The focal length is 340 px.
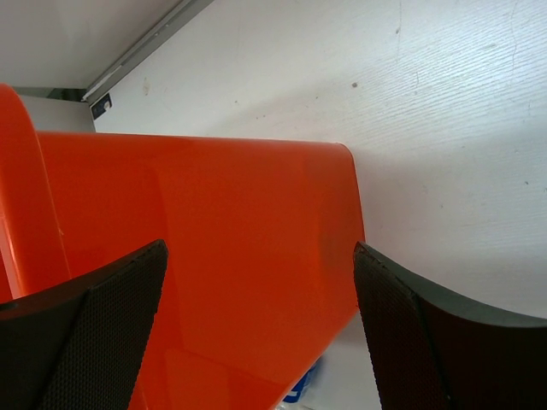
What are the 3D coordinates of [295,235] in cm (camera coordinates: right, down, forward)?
(2.0, 2.4, 31.4)

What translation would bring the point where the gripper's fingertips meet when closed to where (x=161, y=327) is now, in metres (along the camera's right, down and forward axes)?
(-0.058, 0.050, 0.040)

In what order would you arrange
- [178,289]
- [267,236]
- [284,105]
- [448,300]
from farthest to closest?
1. [284,105]
2. [267,236]
3. [178,289]
4. [448,300]

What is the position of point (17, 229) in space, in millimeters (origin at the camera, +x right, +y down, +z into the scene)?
(-104, 8, 134)

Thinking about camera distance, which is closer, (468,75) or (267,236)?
(267,236)

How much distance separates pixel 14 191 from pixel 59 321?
8.9 cm

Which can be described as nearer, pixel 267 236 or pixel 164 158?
pixel 164 158

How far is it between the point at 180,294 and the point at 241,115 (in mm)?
396

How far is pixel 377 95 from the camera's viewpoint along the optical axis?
403mm

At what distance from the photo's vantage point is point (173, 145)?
0.755 feet

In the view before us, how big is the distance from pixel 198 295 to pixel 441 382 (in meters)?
0.168

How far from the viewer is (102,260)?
0.547 ft

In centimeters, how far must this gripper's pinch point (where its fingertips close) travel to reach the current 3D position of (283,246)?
15.0

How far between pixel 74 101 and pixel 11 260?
94.2cm

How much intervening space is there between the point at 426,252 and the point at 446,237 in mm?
30

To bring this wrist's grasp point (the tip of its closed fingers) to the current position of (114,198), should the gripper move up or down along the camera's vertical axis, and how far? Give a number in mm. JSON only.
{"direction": "up", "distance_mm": 23}

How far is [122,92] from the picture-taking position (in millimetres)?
756

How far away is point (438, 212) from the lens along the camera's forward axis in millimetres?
383

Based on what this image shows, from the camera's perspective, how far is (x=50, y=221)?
0.468 feet

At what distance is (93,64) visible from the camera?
74.5cm

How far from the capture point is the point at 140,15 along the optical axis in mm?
606

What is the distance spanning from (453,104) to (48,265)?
383 mm

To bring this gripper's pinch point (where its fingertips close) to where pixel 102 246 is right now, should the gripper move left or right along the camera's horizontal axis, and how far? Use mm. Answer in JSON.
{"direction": "left", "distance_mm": 80}

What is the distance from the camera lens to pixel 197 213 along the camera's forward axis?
0.749 feet

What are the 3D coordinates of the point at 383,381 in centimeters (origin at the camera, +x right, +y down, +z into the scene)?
(3.6, 5.6, 10.8)

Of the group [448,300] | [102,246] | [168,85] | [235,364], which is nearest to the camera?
[448,300]

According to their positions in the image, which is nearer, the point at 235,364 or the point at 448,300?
the point at 448,300
